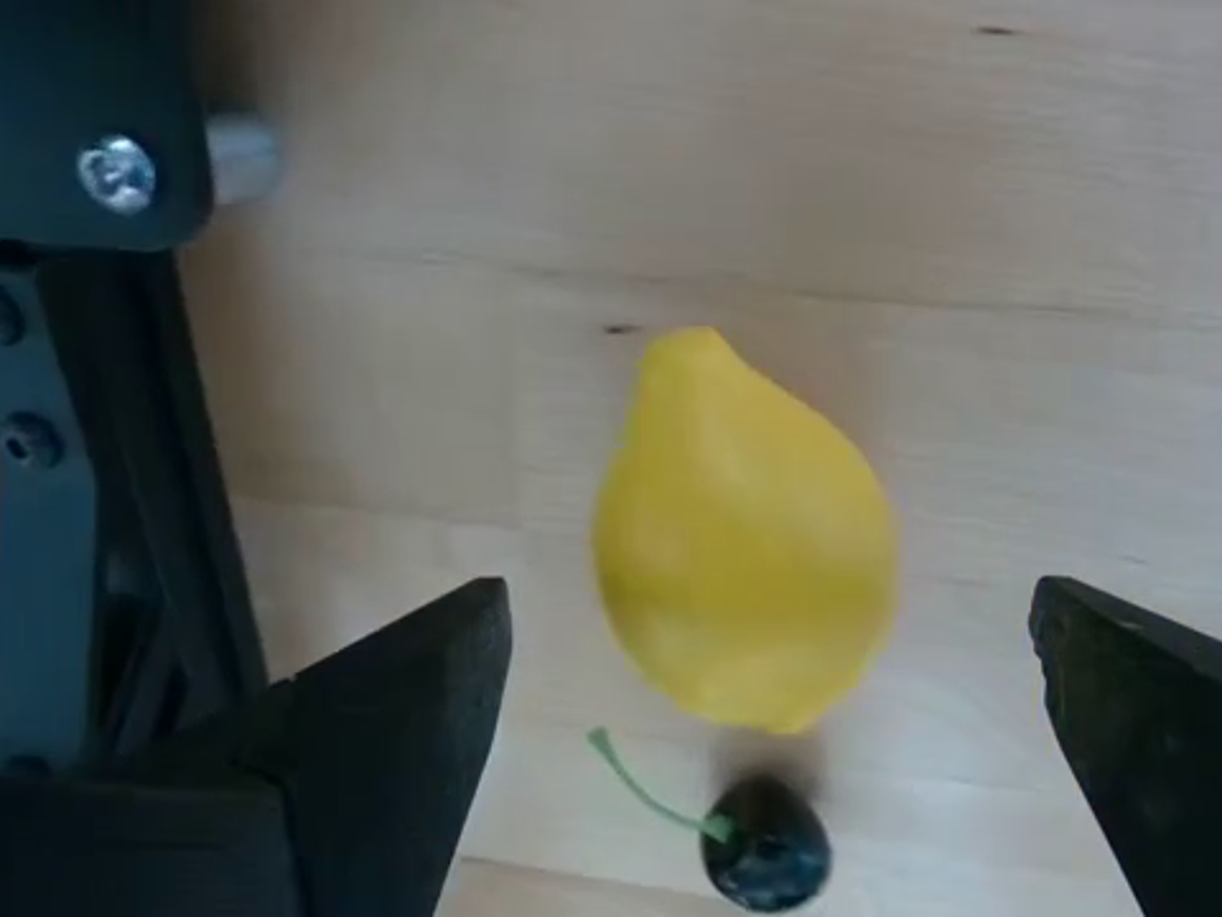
Would you say the yellow lemon is wider than 2.4 cm? Answer in JSON.
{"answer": true}
From the yellow lemon at (747, 531), how far is the green stem at (711, 826)? [cm] Answer in JSON.
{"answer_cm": 8.0}
If I'm looking through this camera, how far away is the green stem? [cm] Answer in JSON.
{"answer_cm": 16.3}
